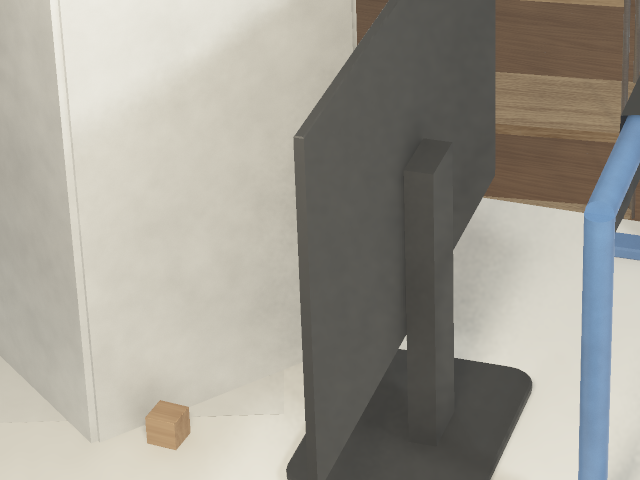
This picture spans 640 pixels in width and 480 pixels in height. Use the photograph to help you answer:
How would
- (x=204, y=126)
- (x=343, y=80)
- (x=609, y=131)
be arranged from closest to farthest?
(x=343, y=80) → (x=204, y=126) → (x=609, y=131)

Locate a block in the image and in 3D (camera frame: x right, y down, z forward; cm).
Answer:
(167, 425), at (-13.2, 16.0, 233.0)

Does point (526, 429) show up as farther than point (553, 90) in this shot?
No

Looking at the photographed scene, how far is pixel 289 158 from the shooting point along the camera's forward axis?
233.7cm

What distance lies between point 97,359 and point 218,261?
0.446 feet

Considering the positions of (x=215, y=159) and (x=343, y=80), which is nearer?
(x=343, y=80)

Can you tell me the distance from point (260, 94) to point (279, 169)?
0.263 ft

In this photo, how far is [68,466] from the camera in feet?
7.630

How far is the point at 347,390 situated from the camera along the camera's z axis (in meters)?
2.123

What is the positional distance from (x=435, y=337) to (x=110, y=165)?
30.7 cm

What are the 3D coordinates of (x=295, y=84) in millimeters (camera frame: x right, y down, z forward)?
(-21, -133, 2305)

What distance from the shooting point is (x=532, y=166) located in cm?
452.9

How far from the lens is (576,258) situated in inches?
101.91

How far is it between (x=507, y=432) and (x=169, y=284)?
31.9cm

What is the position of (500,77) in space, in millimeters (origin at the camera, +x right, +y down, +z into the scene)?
(286, -258, 4277)

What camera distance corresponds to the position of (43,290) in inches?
91.91

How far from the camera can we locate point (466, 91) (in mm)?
2348

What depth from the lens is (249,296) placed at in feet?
7.807
